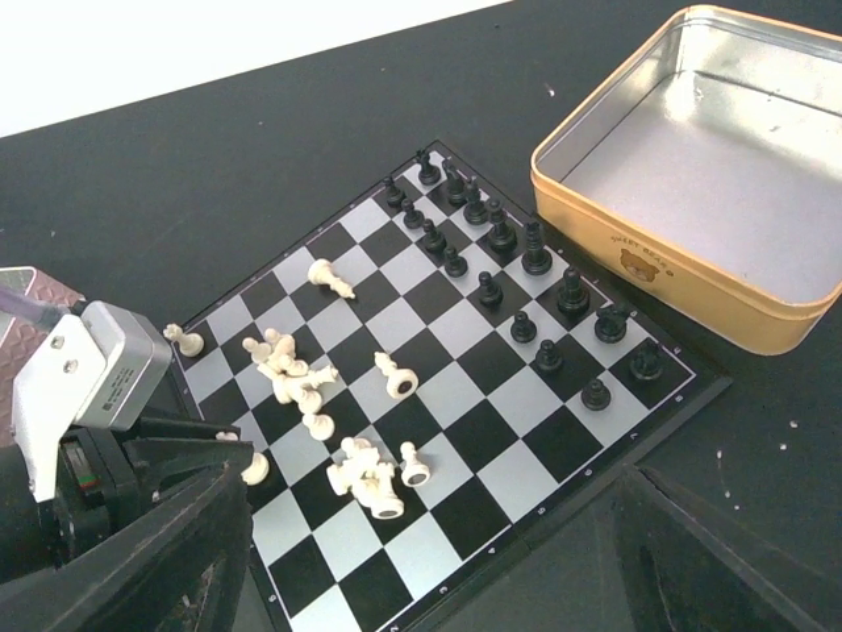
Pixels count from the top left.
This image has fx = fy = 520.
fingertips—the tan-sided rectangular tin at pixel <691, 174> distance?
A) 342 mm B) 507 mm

A

